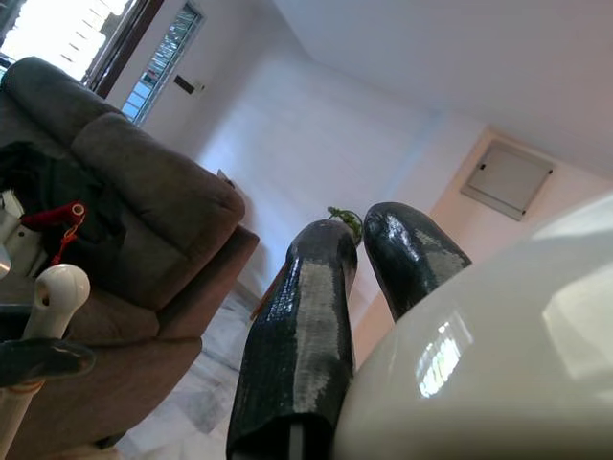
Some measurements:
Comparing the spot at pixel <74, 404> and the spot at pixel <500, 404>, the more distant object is the spot at pixel <74, 404>.
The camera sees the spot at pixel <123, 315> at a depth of 90.4 cm.
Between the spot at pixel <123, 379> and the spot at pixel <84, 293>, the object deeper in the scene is the spot at pixel <123, 379>.
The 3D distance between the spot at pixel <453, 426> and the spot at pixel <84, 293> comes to 21.9 cm.
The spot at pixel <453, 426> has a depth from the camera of 6.1 cm.
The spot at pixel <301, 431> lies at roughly 8.5 cm from the camera.
